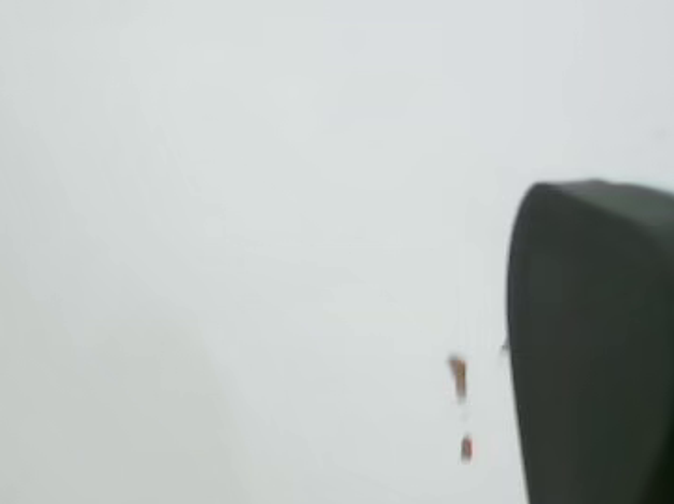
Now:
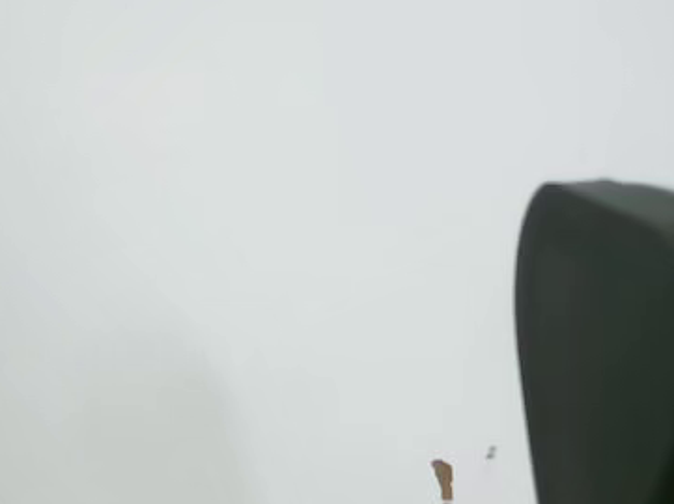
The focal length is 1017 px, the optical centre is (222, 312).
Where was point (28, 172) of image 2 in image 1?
[51, 92]
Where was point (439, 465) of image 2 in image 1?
[454, 363]
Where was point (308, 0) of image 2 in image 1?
out of view
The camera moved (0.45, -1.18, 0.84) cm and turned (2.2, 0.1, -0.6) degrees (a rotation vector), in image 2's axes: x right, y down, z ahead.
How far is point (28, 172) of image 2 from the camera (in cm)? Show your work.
Match in image 1: (51, 92)
Lens distortion: small
Corrected for the turn = (51, 92) rotated by (-2.2, -0.1, 0.6) degrees = (53, 131)
Shift in y = 131 − 172 = -41 px
Pixels from centre = 131 − 312 = -181 px
Depth = (focal length × move down − pixels from centre × move ahead) ÷ shift = (1017 × (-1.18) − (-181) × 0.84) ÷ (-41) = (-1200.06 − (-152.04)) ÷ (-41) = -1048.02 ÷ (-41) = 25.6 cm
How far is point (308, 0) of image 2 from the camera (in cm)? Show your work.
Match in image 1: out of view, so can't triangulate
Depth ≈ 26.6 cm
